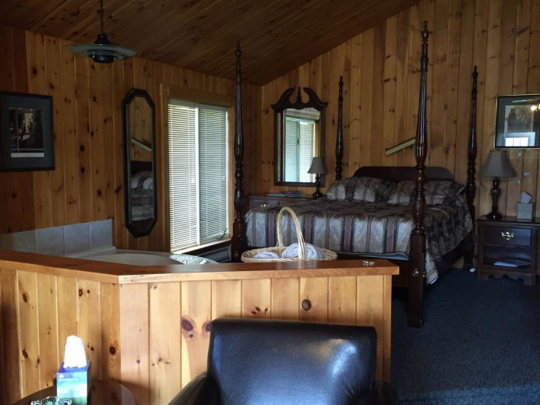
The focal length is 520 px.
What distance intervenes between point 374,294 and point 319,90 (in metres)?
4.58

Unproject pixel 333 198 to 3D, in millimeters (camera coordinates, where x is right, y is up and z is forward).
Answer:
(693, 38, 5608)

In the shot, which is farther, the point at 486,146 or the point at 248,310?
the point at 486,146

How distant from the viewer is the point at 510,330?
3591 millimetres

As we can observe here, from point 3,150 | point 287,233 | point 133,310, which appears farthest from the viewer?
point 287,233

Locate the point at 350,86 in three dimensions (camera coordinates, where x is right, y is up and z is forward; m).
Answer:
(0.96, 1.38, 6.15)

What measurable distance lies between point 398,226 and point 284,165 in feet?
9.27

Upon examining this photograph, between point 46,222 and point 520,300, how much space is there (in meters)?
3.83

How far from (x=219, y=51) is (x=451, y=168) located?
277cm

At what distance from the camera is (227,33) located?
4.77m

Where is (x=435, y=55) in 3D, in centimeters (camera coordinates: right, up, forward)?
(181, 161, 564)

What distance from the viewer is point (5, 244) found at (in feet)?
11.5

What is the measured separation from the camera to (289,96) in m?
6.44

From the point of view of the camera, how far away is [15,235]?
357 cm

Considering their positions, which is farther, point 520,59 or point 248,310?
point 520,59

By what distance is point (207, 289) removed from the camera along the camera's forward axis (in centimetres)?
202

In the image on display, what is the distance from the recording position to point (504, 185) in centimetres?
533

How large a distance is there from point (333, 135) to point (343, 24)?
1.32 metres

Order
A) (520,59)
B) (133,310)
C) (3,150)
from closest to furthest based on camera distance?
(133,310), (3,150), (520,59)

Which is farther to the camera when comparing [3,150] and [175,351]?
[3,150]

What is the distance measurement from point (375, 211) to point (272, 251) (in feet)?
6.17

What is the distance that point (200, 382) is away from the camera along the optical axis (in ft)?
5.74

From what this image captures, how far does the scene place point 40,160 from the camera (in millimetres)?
3726
